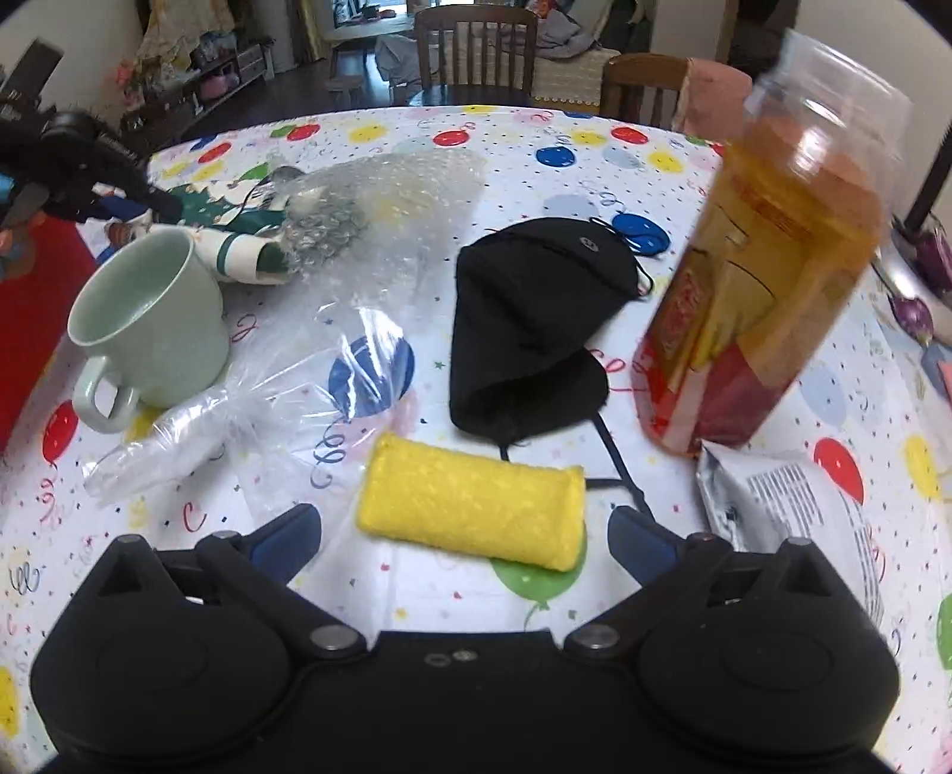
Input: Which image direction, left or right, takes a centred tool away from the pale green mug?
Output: right
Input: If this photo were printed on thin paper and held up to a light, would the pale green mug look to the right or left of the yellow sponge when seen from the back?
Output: right
